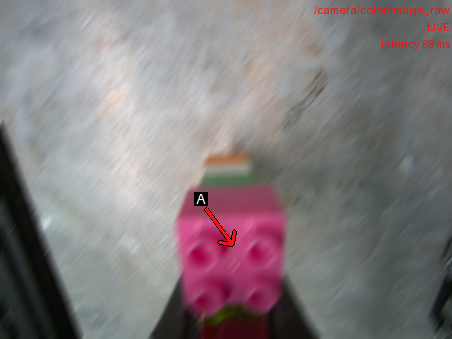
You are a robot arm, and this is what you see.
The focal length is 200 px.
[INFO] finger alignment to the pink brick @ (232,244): left by 0 cm, up by 4 cm
